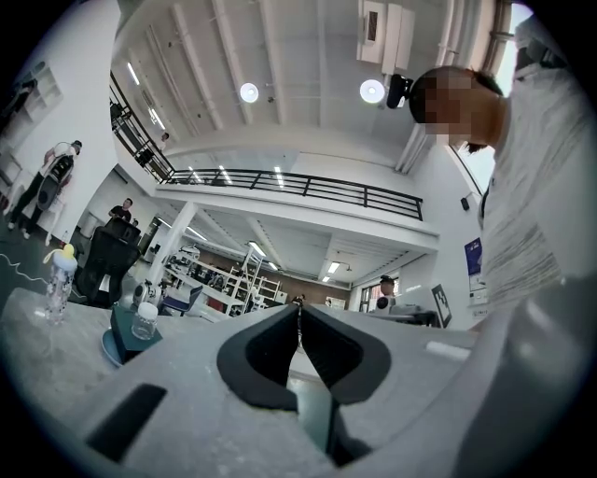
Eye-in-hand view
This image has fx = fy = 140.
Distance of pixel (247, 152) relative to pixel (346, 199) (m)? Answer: 5.406 m.
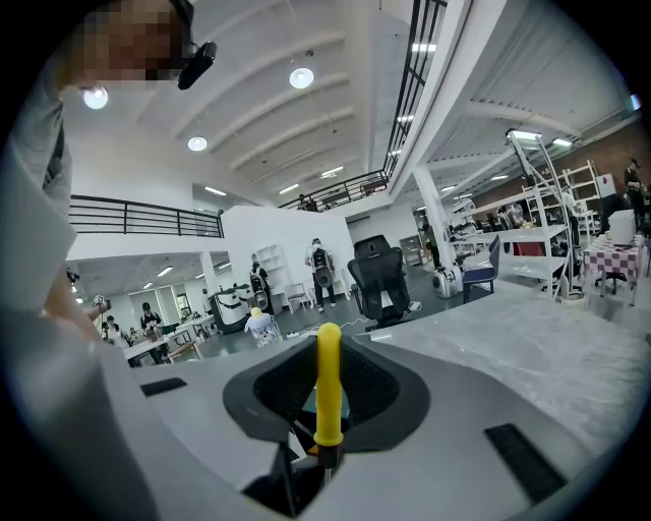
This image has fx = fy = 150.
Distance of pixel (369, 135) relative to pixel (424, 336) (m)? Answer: 6.694 m.
